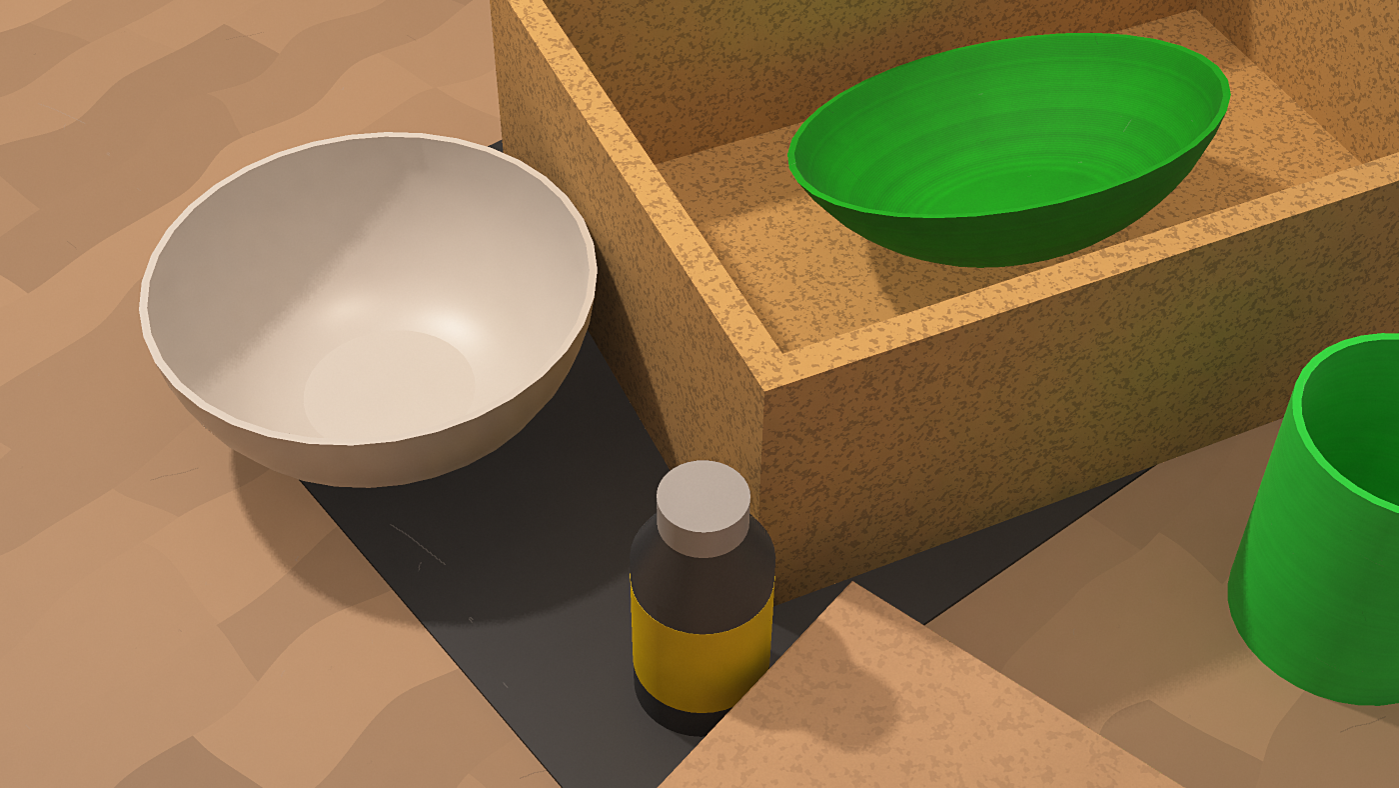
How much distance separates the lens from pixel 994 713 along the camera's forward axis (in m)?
0.625

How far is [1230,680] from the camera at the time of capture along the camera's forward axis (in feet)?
2.221

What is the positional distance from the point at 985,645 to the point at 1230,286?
15.8cm

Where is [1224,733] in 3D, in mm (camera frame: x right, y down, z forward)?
(185, 120, 661)

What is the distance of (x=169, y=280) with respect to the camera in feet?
2.404

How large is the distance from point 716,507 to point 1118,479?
0.215 metres

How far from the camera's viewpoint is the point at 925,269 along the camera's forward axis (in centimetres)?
81.7

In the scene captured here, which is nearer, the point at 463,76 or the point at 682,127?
the point at 682,127

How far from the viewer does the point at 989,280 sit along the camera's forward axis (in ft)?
2.666

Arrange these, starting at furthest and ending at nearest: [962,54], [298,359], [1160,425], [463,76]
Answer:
[463,76] > [962,54] > [298,359] > [1160,425]

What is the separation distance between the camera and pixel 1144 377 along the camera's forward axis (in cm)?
69.7

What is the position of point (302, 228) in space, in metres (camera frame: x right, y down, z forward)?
(-0.166, -0.069, 0.783)

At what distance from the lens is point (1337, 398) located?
66.9 cm

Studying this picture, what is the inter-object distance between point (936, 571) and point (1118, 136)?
0.228 metres

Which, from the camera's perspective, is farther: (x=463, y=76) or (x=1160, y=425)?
(x=463, y=76)

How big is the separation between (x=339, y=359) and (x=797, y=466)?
0.230m

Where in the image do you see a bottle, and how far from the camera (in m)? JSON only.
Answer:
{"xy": [699, 598], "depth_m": 0.604}

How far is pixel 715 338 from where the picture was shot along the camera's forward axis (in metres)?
0.636
